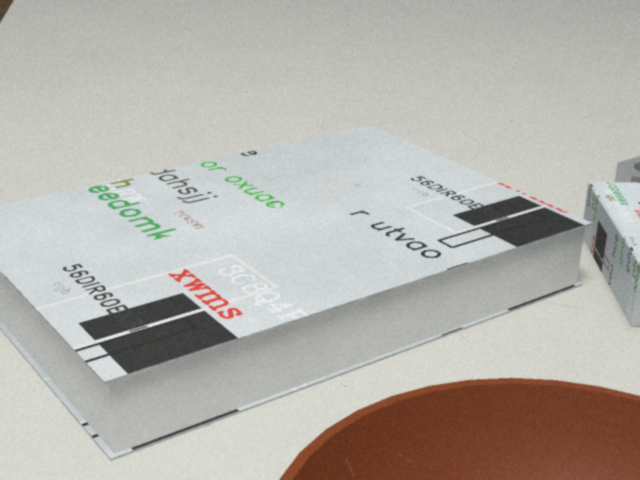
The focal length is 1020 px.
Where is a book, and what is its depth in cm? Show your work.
Pixel: (263, 276)
Edges: (11, 342), (583, 219)
Span in the image = √((583 − 11)² + (342 − 219)²) = 585 px
Physical span ≈ 23.1 cm
Distance from the camera = focal length × physical span ÷ span in the image = 1020 × 23.1 ÷ 585 = 40.3 cm
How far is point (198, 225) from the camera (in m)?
0.408
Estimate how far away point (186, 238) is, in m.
0.397
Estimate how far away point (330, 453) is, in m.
0.265
